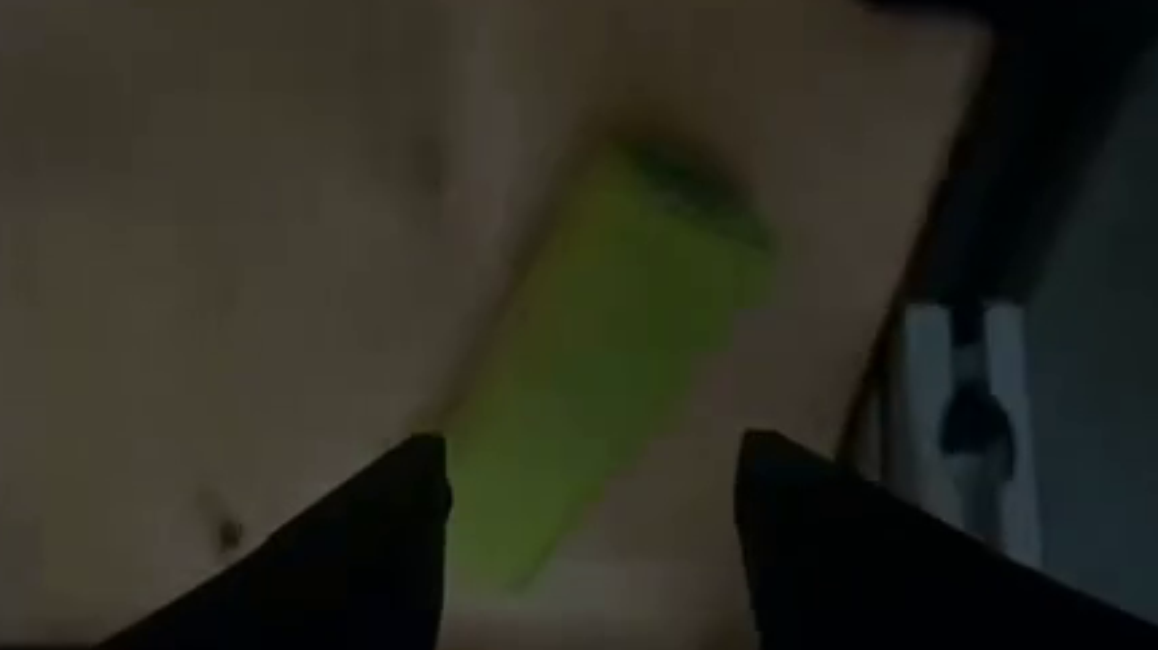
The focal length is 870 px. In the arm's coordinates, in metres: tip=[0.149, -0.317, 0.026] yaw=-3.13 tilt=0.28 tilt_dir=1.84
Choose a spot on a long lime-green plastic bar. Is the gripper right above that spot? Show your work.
Long lime-green plastic bar: pixel (605, 355)
Where the gripper would land: (583, 369)
Offset right in the image: about 0.003 m
Offset up in the image: about 0.003 m
Image right, in the arm's axes = (cos(yaw), sin(yaw)) = (cos(-3.13), sin(-3.13)) = (-1.000, -0.012)
Image up, in the arm's axes = (-sin(yaw), cos(yaw)) = (0.012, -1.000)
Move = offset right * image right + offset up * image up = 0.003 * (-1.000, -0.012) + 0.003 * (0.012, -1.000) = (-0.003, -0.003) m
New position = tip + move = (0.149, -0.317) + (-0.003, -0.003) = (0.146, -0.320) m
Length of the move = sqrt((-0.003)^2 + (-0.003)^2) = 0.004 m
Lined up (within 0.02 m)? 0.004 < 0.02, so yes
